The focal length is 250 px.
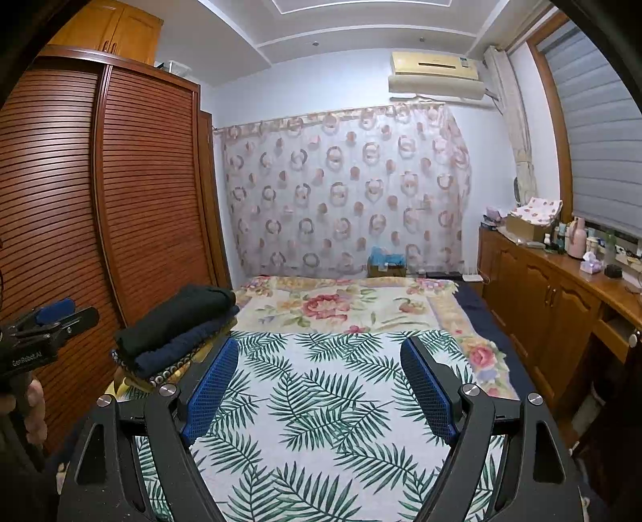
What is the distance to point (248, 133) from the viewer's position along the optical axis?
1989 millimetres

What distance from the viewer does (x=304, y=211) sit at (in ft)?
7.04

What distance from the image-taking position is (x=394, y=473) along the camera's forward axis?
213 mm

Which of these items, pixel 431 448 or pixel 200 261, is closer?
pixel 431 448

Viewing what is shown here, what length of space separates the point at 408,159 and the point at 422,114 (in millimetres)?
439

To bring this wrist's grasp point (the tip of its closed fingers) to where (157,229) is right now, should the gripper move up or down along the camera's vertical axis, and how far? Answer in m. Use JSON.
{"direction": "up", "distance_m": 0.257}

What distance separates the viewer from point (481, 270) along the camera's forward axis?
1888mm

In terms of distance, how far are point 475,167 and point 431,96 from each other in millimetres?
710

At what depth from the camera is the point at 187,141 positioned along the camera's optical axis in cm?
111.0

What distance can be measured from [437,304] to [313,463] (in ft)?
3.54

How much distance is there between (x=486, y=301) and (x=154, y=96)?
8.725ft

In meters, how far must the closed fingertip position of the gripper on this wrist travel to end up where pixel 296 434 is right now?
0.23

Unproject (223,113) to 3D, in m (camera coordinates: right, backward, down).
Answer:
(-0.960, -1.968, -1.597)

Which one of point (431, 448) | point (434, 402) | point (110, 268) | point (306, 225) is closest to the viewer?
point (434, 402)

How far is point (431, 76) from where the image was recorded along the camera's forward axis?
53.68 inches

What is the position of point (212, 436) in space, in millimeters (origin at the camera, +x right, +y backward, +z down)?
(-150, -272, 222)

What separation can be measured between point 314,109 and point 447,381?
7.481 feet

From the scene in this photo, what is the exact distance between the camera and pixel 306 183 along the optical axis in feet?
6.76

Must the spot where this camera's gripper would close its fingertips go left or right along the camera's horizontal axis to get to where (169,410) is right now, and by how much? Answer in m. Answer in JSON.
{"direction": "left", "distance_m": 0.050}

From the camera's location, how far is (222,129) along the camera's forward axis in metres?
2.00

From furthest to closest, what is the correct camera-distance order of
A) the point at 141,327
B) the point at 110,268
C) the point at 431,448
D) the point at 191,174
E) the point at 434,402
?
1. the point at 191,174
2. the point at 110,268
3. the point at 141,327
4. the point at 431,448
5. the point at 434,402

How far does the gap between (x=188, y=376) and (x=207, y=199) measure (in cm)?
152.5

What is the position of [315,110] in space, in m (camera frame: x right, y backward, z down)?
(-0.042, -1.826, -1.418)

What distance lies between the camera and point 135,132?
0.75m

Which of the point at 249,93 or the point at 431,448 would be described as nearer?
the point at 431,448

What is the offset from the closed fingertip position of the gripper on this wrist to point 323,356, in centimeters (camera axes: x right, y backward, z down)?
(0.4, -32.2, 11.3)

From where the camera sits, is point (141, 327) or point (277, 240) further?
point (277, 240)
